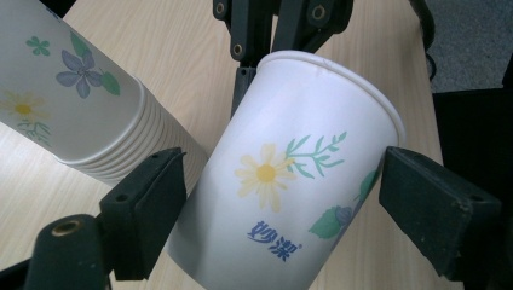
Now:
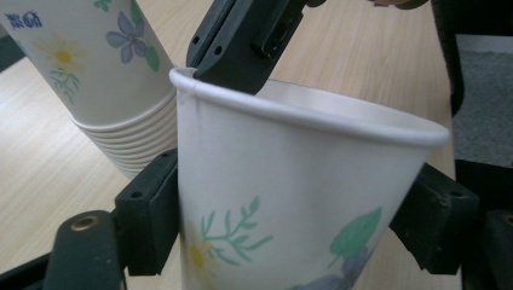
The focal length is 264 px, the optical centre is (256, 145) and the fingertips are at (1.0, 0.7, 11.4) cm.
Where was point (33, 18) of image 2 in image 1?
out of view
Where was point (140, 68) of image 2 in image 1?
[101, 97]
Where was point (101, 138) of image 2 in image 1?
[91, 168]
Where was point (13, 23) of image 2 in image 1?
out of view
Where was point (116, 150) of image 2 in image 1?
[110, 174]
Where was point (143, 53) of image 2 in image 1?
[99, 82]
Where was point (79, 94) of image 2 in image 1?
[52, 137]
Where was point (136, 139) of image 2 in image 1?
[125, 158]
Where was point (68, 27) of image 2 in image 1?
[17, 81]
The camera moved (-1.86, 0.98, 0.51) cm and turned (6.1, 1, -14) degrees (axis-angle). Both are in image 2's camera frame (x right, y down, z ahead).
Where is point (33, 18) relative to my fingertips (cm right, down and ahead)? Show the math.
Match in image 1: out of view, so can't triangulate
Estimated depth ~ 10.8 cm
Right of the camera = (x - centre x) * depth / focal length = (33 - 256) * 10.8 / 264 = -9.1 cm
Down from the camera = (y - centre y) * depth / focal length = (18 - 145) * 10.8 / 264 = -5.2 cm
Offset = (right, down, depth) - fingertips = (-9.1, -5.2, 10.8) - (1.0, 0.7, 11.4) = (-10.1, -5.9, -0.6) cm
Would closing now pinch that exact spot? no
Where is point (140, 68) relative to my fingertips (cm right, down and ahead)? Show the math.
Match in image 1: (101, 97)
Lens distortion: small
With the camera's turn undone = (101, 97) rotated by (-6.1, -1, 14) degrees = (111, 89)
Disparity in x = 111 - 140 = -29 px
Pixels from centre = 111 - 256 = -145 px
Depth = (focal length * move right - pixels from centre * move ahead) / disparity = (264 * (-1.86) - (-145) * 0.51) / (-29) = (-491.04 - (-73.95)) / (-29) = -417.09 / (-29) = 14.4 cm
Right of the camera = (x - centre x) * depth / focal length = (140 - 256) * 14.4 / 264 = -6.3 cm
Down from the camera = (y - centre y) * depth / focal length = (68 - 145) * 14.4 / 264 = -4.2 cm
Offset = (right, down, depth) - fingertips = (-6.3, -4.2, 14.4) - (1.0, 0.7, 11.4) = (-7.3, -4.9, 3.0) cm
Would closing now pinch that exact spot? no
